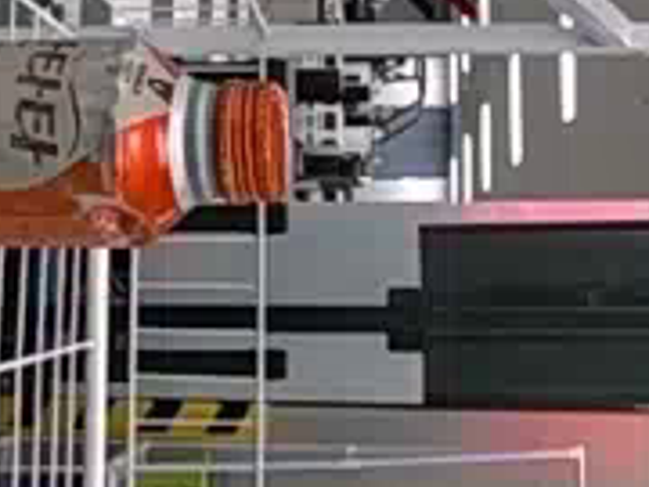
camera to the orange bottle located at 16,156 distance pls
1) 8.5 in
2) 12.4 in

1)

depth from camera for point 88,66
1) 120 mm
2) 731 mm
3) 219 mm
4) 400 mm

3)

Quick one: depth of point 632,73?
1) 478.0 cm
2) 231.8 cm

1)

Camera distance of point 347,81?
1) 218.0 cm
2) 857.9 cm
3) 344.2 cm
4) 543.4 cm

2)

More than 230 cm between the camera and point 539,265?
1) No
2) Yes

1)

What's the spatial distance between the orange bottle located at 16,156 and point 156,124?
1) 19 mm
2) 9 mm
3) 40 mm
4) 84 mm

3)

